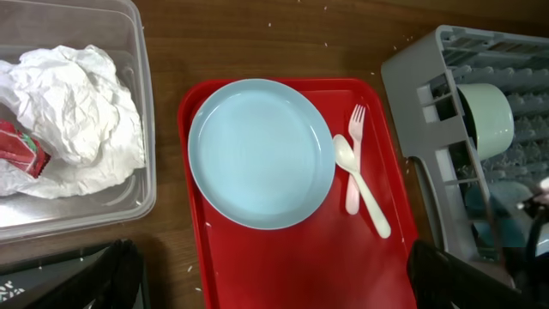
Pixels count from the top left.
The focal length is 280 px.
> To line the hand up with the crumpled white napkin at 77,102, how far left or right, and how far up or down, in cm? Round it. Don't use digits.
nineteen centimetres to the left, then zero centimetres up
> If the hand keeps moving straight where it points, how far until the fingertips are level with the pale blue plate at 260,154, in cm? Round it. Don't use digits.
twenty-four centimetres
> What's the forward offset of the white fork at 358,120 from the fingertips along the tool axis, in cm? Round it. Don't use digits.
thirty-two centimetres
